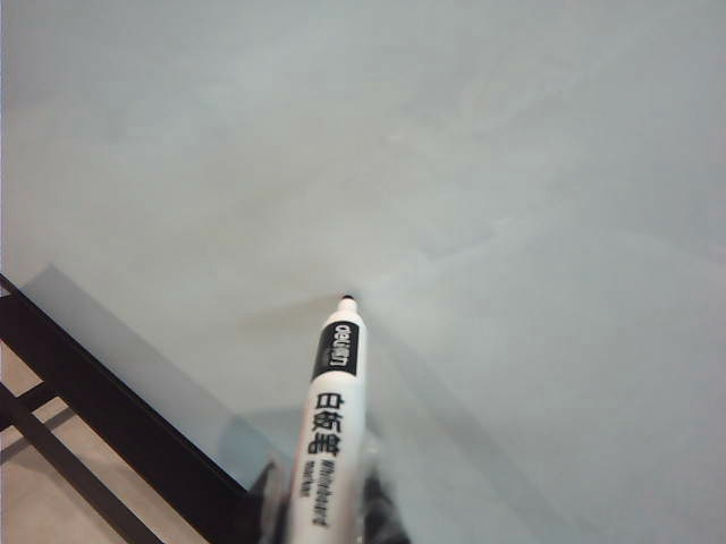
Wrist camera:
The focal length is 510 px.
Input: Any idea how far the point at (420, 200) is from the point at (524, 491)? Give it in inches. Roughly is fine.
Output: 4in.
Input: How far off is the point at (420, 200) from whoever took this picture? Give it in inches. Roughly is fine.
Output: 6in.
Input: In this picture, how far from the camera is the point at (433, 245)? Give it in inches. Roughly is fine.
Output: 6in.
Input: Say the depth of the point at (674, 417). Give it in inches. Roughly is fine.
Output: 6in.
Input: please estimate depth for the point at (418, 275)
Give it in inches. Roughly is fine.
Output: 7in.
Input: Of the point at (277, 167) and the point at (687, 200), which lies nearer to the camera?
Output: The point at (687, 200).
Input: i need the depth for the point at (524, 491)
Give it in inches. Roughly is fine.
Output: 7in.
